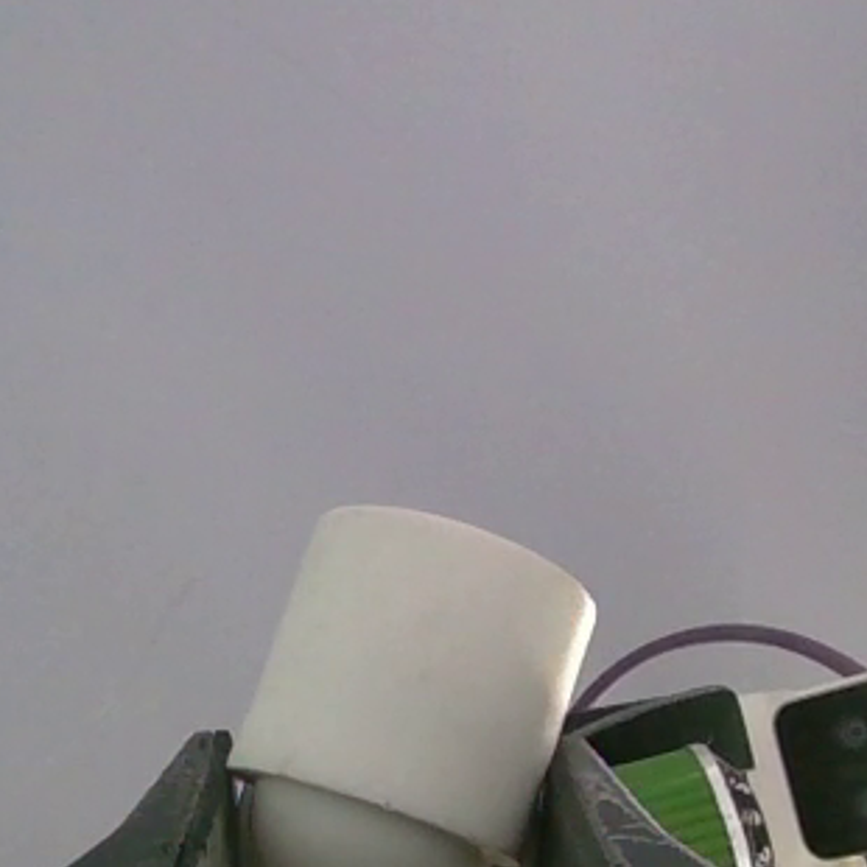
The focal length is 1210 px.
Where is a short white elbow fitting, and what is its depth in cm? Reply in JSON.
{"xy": [409, 706], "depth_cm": 12.4}
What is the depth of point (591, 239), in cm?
83.7
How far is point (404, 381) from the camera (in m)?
0.835
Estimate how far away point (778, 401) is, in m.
0.870
